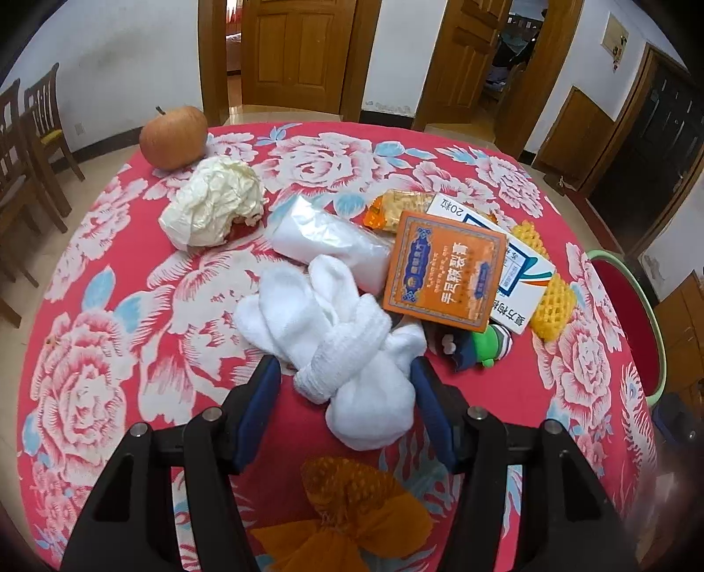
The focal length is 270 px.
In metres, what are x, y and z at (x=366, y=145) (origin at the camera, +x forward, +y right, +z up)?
(0.261, 0.018, 0.157)

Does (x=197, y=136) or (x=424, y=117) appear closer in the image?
(x=197, y=136)

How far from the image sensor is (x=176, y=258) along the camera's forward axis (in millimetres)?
152

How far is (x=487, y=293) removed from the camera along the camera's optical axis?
0.335ft

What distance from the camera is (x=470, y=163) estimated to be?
0.922ft

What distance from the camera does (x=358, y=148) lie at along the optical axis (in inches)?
9.99

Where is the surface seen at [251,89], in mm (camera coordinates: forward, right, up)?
(1479, -718, 1479)

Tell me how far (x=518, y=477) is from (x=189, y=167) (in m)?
0.35

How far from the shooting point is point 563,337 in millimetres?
158

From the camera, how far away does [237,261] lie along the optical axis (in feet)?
0.51

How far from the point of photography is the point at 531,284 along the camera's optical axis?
5.25 inches

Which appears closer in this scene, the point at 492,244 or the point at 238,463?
the point at 238,463

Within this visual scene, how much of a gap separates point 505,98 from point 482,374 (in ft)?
10.98

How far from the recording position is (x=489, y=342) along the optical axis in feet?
0.41

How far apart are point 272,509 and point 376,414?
6.7 cm

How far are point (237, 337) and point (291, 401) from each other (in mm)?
43

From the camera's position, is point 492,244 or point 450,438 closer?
point 450,438

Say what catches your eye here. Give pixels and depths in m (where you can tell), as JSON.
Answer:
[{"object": "small green toy", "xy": [489, 346], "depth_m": 0.126}, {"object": "red floral tablecloth", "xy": [109, 352]}, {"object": "orange mesh net", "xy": [352, 506]}, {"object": "snack wrapper", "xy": [395, 207]}, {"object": "orange box", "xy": [444, 273], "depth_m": 0.105}, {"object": "apple", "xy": [174, 137], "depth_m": 0.172}]
